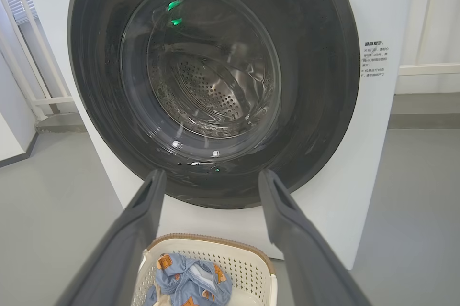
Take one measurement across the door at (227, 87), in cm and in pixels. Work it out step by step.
Actual span ≈ 43.9 cm
Edge pixels: (77, 87), (358, 87)
Span in the image = 358 - 77 = 281 px
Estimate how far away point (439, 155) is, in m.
0.794
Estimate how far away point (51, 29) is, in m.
0.417
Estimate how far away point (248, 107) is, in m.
0.411
